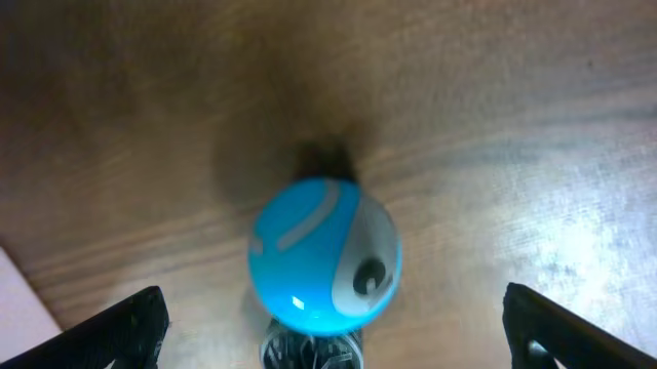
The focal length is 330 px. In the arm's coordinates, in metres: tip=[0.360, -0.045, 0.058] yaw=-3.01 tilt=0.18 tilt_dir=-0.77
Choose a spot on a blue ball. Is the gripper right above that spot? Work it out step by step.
Blue ball: pixel (324, 244)
Where the gripper would land: (329, 281)
Error right in the image ~ -0.002 m
Error up in the image ~ 0.010 m
Image right, in the arm's axes = (cos(yaw), sin(yaw)) = (cos(-3.01), sin(-3.01)) = (-0.991, -0.131)
Image up, in the arm's axes = (-sin(yaw), cos(yaw)) = (0.131, -0.991)
Move = error right * image right + error up * image up = -0.002 * (-0.991, -0.131) + 0.010 * (0.131, -0.991) = (0.003, -0.010) m
New position = tip + move = (0.360, -0.045) + (0.003, -0.010) = (0.363, -0.055) m
Distance to move = sqrt(0.003**2 + (-0.010)**2) = 0.010 m
Lined up (within 0.02 m)? 0.010 < 0.02, so yes
